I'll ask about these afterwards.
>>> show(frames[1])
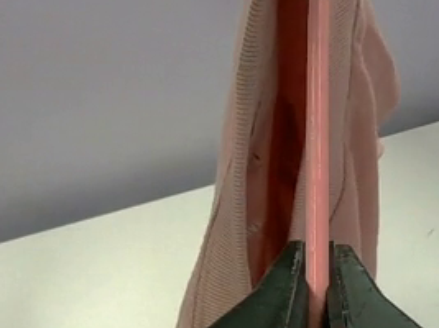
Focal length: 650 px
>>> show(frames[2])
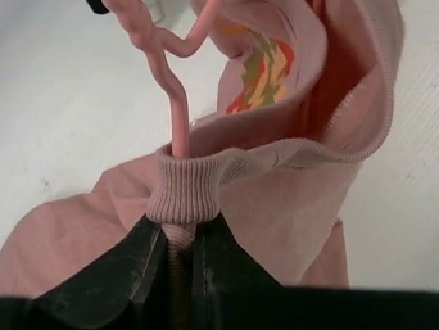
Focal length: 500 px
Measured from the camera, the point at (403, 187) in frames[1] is 74.0 centimeters away.
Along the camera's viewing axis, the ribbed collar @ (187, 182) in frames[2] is 12.3 centimeters out.
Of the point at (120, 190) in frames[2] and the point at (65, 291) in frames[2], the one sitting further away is the point at (120, 190) in frames[2].
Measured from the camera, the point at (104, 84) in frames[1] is 71.4 centimeters away.
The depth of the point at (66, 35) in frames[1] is 67.5 centimeters.
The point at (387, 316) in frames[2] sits 3.4 centimeters from the camera.
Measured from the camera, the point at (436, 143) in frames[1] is 81.8 centimeters away.
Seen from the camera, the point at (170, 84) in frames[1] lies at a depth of 73.9 centimeters.
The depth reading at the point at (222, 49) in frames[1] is 74.1 centimeters.
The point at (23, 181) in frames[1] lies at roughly 73.7 centimeters from the camera.
